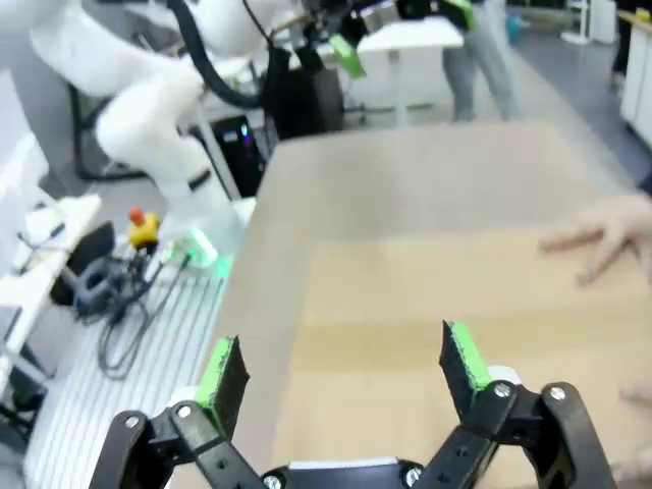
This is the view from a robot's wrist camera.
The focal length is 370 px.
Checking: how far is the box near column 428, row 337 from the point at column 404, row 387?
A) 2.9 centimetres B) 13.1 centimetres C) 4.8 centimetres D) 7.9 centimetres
C
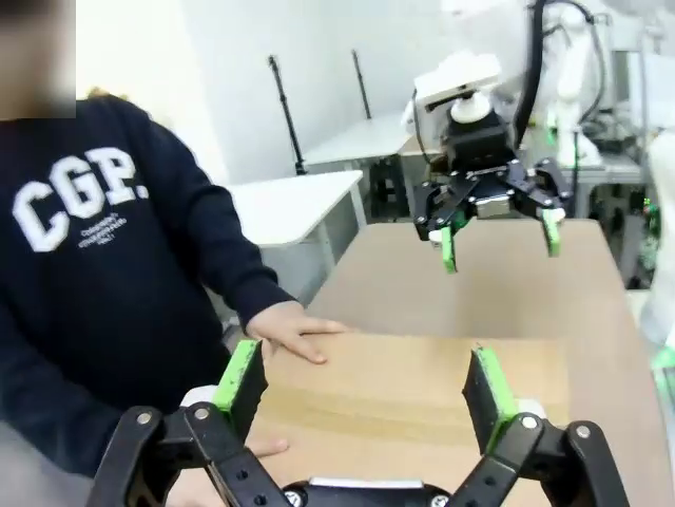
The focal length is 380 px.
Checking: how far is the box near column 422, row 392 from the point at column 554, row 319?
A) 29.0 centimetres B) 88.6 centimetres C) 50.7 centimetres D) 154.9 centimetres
A
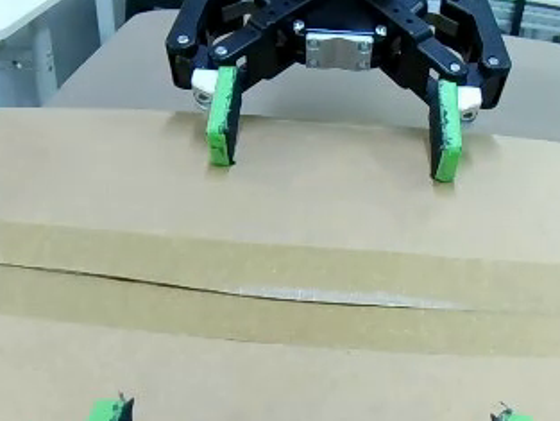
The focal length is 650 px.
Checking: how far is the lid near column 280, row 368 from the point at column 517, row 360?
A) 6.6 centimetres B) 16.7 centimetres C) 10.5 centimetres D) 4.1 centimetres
A
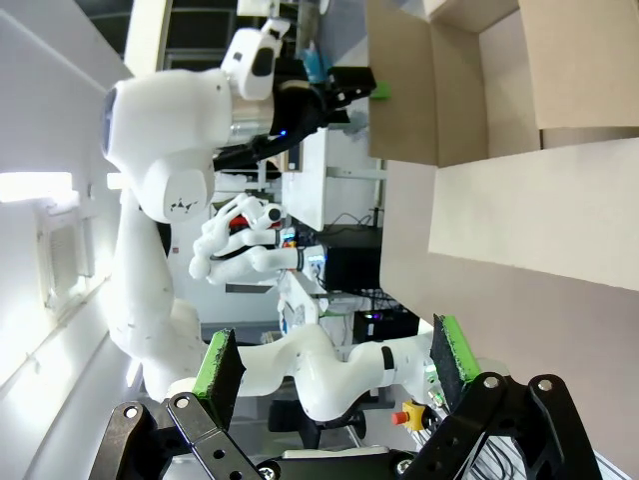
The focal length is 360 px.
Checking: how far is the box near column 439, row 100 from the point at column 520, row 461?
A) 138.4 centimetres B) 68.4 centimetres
B
